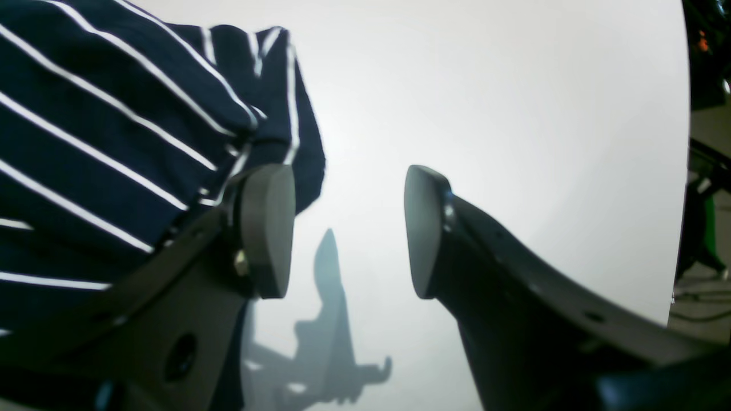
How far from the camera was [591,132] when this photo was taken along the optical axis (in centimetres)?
29.0

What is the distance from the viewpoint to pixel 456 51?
24.0 cm

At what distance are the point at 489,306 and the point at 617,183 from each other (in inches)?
12.61

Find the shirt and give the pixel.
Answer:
[86, 142]

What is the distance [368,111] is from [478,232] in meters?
0.163

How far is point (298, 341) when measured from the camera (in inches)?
7.86

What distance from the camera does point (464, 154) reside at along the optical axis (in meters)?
0.242

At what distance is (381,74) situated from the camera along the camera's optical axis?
0.220 m

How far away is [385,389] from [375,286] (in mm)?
74

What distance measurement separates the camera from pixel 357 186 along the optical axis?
0.703 feet

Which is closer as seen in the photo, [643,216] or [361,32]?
[361,32]

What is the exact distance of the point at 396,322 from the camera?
0.222m

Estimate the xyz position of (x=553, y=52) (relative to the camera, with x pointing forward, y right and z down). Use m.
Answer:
(0.274, 0.164, -0.135)

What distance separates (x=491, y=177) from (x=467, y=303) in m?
0.195

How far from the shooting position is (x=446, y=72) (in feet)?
0.779

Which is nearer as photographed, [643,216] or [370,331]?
[370,331]

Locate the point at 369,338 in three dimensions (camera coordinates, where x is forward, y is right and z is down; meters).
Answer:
(0.216, 0.002, 0.092)

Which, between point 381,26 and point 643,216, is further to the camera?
point 643,216
